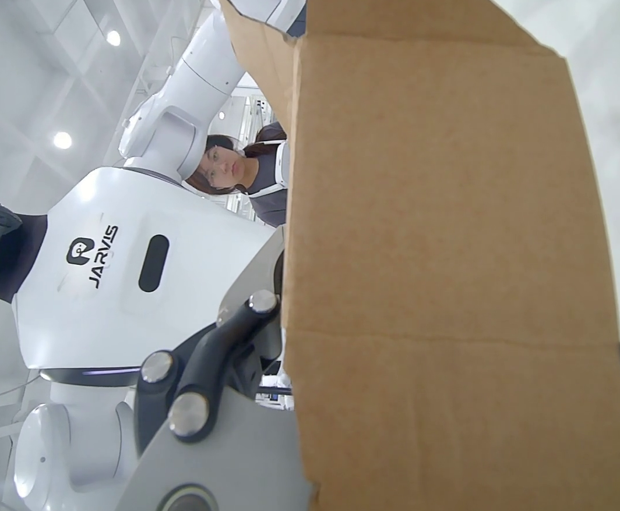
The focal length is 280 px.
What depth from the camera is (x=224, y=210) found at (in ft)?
1.36

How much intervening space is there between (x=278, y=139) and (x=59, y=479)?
3.167 ft

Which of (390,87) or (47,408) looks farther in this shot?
(47,408)

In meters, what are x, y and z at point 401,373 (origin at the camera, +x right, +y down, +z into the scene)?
(0.017, 0.022, 0.055)

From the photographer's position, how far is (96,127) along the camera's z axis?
4.01 meters

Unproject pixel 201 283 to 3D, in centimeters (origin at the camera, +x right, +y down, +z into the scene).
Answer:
(-13.9, 3.4, 35.4)

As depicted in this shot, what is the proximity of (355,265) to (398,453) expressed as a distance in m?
0.04

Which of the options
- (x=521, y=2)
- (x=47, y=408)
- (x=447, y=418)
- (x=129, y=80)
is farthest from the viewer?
(x=129, y=80)

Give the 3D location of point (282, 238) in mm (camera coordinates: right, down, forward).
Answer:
(-11, -7, 108)

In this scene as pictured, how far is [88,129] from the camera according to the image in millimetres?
3906

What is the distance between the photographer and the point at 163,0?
4595 mm

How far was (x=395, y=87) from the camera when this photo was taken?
6.5cm

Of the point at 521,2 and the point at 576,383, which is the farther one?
the point at 521,2

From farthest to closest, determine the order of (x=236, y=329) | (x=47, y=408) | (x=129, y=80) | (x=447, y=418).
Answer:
(x=129, y=80) > (x=47, y=408) > (x=236, y=329) > (x=447, y=418)

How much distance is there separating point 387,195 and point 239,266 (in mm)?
340

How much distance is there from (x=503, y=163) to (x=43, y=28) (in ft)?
18.03

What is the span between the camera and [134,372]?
34.5cm

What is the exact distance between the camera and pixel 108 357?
31.3 cm

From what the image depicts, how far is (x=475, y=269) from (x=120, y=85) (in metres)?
6.19

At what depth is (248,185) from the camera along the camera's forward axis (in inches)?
38.06

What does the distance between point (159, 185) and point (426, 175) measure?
0.40 metres

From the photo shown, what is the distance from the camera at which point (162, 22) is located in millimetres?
4640

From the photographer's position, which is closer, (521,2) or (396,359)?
(396,359)
